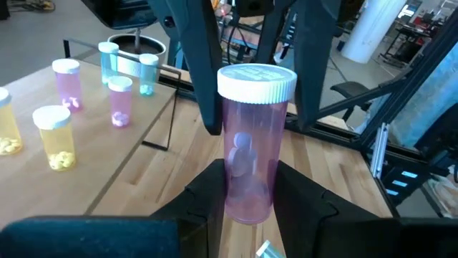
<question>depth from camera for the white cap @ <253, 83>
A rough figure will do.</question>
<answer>~8 centimeters</answer>
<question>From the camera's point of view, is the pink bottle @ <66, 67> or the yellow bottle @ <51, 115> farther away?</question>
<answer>the pink bottle</answer>
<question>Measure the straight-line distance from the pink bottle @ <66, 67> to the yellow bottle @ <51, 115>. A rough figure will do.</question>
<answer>~10 centimeters</answer>
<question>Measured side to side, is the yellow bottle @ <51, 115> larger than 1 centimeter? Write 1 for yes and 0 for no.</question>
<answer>1</answer>
